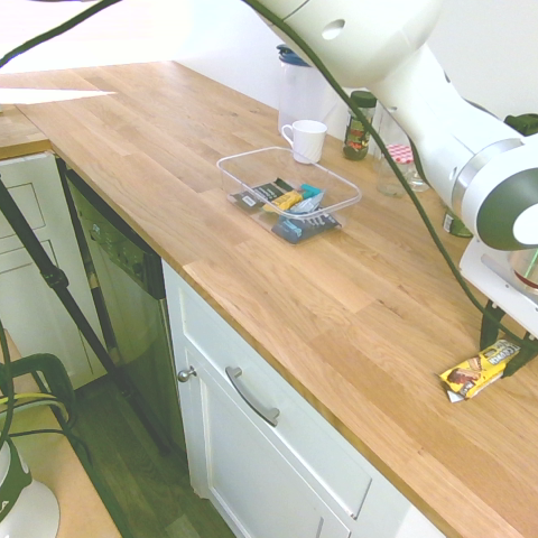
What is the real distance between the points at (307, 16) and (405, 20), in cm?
5.4
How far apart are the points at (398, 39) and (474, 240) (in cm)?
35.6
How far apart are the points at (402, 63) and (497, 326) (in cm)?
41.0
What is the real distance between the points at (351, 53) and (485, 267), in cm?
37.6
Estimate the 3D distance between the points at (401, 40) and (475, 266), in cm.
37.4
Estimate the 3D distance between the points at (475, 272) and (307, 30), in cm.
41.0
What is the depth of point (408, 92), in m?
0.39
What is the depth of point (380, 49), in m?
0.25
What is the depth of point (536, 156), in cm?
36.0
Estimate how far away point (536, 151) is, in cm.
36.3
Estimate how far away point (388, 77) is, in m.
0.28
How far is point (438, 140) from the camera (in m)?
0.43
